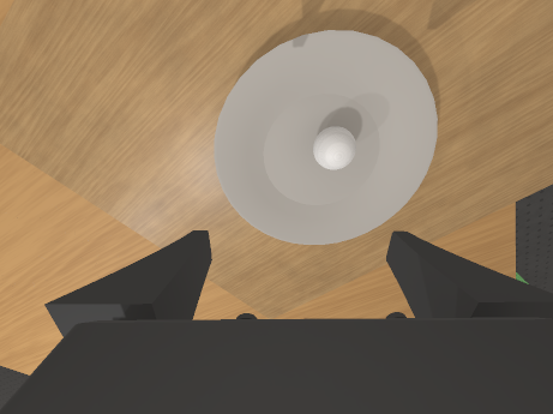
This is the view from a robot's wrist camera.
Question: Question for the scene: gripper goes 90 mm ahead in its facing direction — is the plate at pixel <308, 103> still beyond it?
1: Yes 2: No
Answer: 1

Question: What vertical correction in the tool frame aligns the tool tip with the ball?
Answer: up by 19 mm

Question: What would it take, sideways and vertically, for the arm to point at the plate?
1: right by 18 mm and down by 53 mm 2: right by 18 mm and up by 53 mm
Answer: 2

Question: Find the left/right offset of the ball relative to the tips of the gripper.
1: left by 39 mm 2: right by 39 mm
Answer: 2

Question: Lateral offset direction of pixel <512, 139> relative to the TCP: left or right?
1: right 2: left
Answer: 1

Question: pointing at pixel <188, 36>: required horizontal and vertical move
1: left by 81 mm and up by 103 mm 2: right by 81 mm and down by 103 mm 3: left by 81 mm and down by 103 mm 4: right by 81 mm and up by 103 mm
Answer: 1

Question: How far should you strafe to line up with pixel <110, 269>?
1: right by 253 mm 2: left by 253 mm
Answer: 2

